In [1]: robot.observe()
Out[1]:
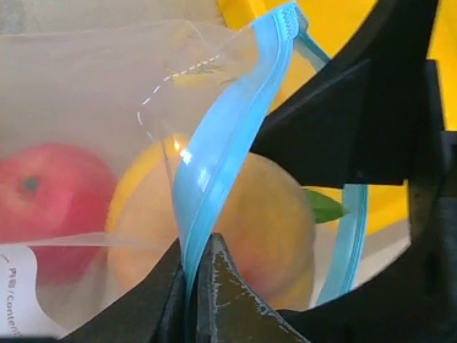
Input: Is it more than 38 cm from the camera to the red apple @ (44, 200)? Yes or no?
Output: no
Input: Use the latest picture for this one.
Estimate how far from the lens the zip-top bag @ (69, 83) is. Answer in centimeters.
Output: 34.6 cm
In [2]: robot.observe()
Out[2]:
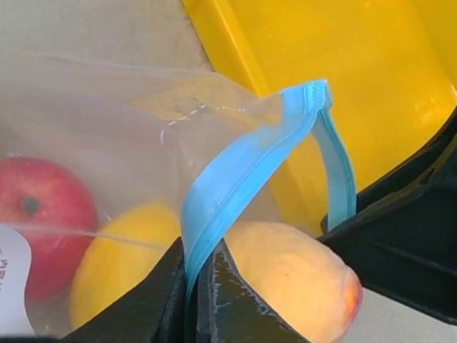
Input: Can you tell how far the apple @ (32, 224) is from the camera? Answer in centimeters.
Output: 25.9 cm
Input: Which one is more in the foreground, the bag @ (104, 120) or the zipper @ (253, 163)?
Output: the zipper
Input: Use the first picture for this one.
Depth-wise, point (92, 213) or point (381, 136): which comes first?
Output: point (381, 136)
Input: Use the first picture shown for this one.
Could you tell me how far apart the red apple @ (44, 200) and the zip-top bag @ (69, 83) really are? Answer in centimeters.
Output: 10.7 cm
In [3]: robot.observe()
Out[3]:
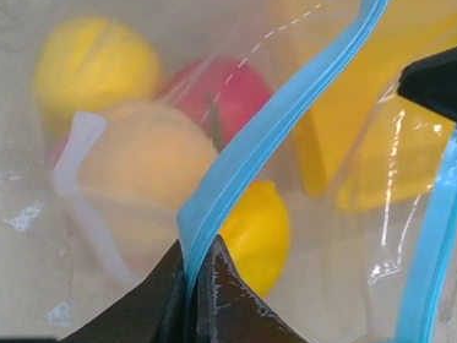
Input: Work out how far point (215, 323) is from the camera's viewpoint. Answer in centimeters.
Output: 8.5 cm
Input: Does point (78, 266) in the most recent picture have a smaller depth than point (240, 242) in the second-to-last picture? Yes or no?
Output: no
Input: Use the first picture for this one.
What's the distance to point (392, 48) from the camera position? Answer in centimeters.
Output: 16.6 cm
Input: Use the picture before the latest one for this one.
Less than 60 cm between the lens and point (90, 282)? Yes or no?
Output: yes
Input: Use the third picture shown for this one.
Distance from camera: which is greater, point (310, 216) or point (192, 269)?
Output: point (310, 216)
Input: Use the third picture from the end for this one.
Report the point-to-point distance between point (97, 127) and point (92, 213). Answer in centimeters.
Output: 8.9 cm
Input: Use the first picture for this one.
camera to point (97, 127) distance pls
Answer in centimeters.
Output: 34.8 cm
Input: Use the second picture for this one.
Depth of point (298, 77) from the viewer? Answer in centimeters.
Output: 41.5 cm
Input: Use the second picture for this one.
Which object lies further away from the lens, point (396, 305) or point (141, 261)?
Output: point (396, 305)
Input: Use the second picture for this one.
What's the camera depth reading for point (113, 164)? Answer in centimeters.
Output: 34.7 cm
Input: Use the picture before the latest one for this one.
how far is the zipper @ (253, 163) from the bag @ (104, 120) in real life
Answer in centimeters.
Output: 24.1 cm
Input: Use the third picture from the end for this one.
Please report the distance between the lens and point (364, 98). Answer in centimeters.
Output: 18.1 cm
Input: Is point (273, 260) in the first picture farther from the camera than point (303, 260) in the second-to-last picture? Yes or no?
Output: no
